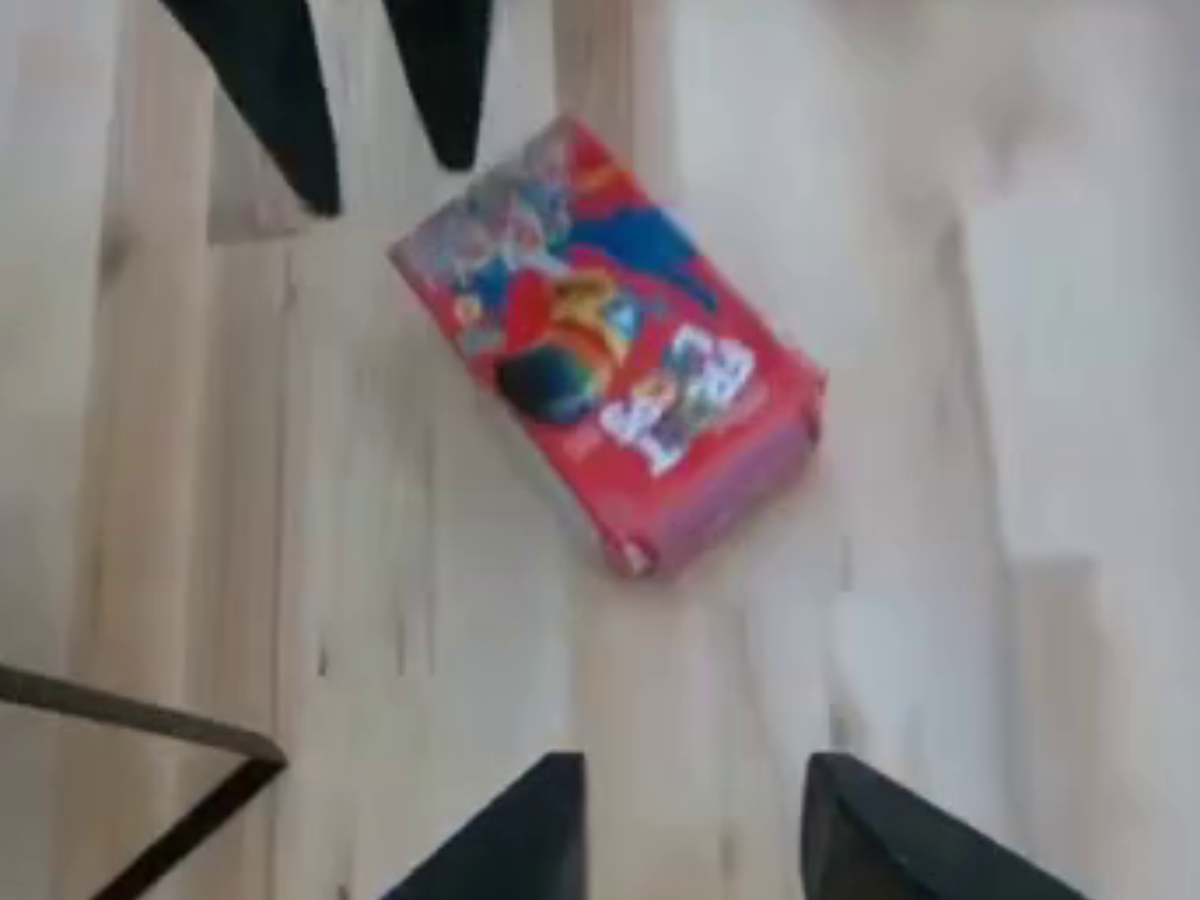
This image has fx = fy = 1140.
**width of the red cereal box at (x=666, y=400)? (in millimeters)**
I'd say 70 millimeters.

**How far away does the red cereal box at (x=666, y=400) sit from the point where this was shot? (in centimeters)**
About 31.4 centimeters from the camera.

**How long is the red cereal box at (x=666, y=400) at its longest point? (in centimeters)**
around 12.9 centimeters

